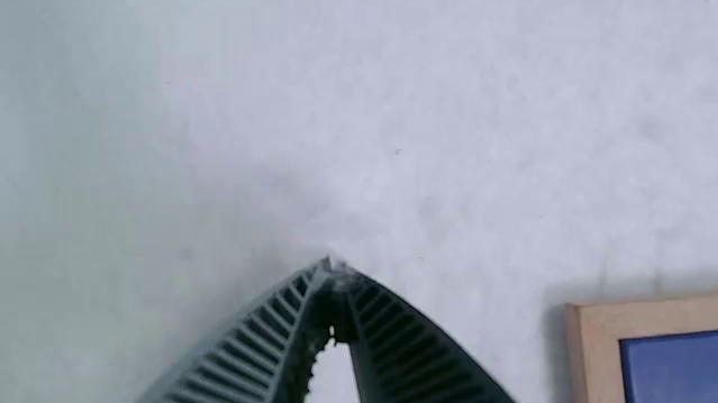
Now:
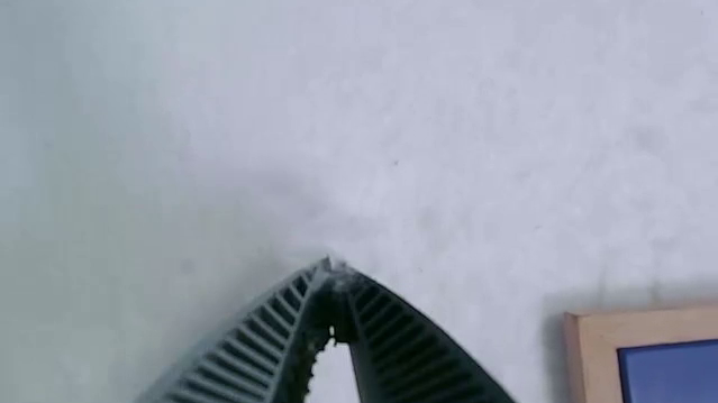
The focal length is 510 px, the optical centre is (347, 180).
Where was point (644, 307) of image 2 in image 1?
[646, 297]
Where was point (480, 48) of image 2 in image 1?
[482, 37]
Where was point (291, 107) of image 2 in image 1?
[291, 96]
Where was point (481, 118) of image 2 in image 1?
[483, 107]
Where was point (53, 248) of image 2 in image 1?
[55, 238]
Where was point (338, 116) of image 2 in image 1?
[339, 105]
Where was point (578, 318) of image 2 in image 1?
[579, 308]
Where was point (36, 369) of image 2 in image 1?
[39, 358]
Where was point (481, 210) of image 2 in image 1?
[482, 200]
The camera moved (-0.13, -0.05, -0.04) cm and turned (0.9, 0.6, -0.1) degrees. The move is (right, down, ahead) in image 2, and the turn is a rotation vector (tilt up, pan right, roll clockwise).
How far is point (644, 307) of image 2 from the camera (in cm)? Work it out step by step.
Match in image 1: (646, 297)
Lens distortion: small
Corrected for the turn = (646, 297) rotated by (-0.9, -0.6, 0.1) degrees = (640, 305)
Shift in x = 640 - 644 = -4 px, too small to triangulate
Depth by eye ≈ 14.0 cm
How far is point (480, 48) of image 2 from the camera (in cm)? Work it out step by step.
Match in image 1: (482, 37)
Lens distortion: small
Corrected for the turn = (482, 37) rotated by (-0.9, -0.6, 0.1) degrees = (476, 46)
Shift in x = 476 - 480 = -4 px, too small to triangulate
Depth by eye ≈ 14.6 cm
